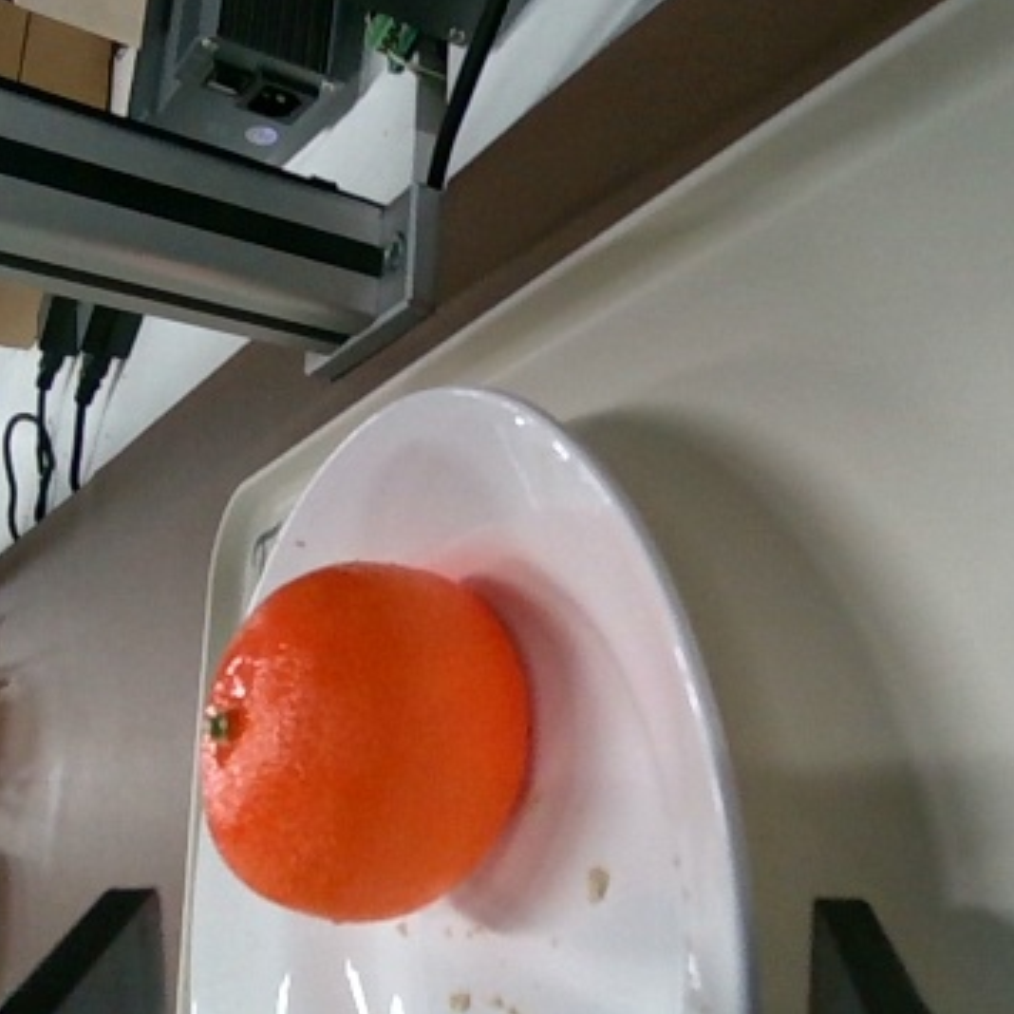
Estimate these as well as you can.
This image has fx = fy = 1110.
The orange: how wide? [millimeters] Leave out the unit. 65
